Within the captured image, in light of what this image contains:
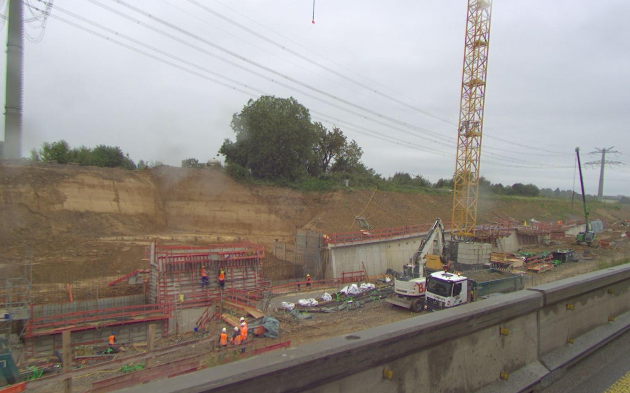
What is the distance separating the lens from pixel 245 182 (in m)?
69.9

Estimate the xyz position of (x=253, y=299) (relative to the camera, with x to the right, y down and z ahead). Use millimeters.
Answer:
(-5532, 8971, 40327)

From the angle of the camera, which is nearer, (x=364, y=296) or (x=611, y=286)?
(x=611, y=286)

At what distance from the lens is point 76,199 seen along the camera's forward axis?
177ft

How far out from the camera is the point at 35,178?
5344 cm

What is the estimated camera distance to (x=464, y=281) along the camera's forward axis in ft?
107

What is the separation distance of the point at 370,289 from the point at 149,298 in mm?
19590

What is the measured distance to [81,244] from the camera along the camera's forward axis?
4866 cm

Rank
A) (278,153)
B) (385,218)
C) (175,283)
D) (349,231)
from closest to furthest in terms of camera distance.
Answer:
(175,283)
(349,231)
(385,218)
(278,153)

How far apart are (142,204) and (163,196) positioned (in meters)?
6.37

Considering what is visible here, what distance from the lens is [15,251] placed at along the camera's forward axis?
4344 cm

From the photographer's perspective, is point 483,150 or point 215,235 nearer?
point 483,150

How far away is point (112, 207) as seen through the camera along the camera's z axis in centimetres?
5578

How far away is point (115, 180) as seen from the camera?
60.2 metres

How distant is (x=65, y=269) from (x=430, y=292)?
33572mm

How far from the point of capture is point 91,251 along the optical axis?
46.2 metres

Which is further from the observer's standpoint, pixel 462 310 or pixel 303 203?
pixel 303 203

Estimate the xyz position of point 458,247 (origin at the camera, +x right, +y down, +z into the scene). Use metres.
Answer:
(14.90, 5.18, 48.84)

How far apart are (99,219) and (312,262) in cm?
2641

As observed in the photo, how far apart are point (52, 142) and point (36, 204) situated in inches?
769

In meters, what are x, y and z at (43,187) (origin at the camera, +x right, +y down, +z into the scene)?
(-33.28, -1.15, 52.94)

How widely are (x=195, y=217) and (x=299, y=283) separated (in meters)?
24.0

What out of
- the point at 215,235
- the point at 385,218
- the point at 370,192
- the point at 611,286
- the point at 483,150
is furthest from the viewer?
the point at 370,192
